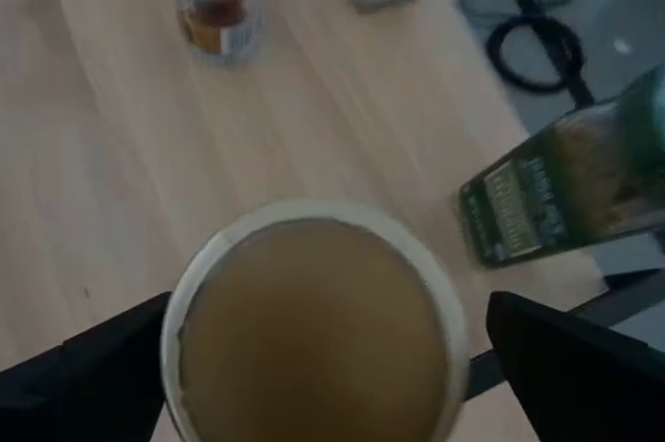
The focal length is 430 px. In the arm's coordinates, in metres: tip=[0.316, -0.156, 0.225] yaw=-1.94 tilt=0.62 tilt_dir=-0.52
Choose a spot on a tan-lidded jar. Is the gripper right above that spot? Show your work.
Tan-lidded jar: pixel (318, 343)
Going straight down, the gripper lands at: (336, 310)
Error right in the image ~ -0.008 m
Error up in the image ~ -0.009 m
Image right, in the arm's axes = (cos(yaw), sin(yaw)) = (cos(-1.94), sin(-1.94)) = (-0.361, -0.933)
Image up, in the arm's axes = (-sin(yaw), cos(yaw)) = (0.933, -0.361)
Move = error right * image right + error up * image up = -0.008 * (-0.361, -0.933) + (-0.009) * (0.933, -0.361) = (-0.006, 0.011) m
Target = tip + move = (0.316, -0.156) + (-0.006, 0.011) = (0.310, -0.145) m
Length of the move = sqrt((-0.006)**2 + 0.011**2) = 0.013 m
Lined up (within 0.02 m)? 0.013 < 0.02, so yes
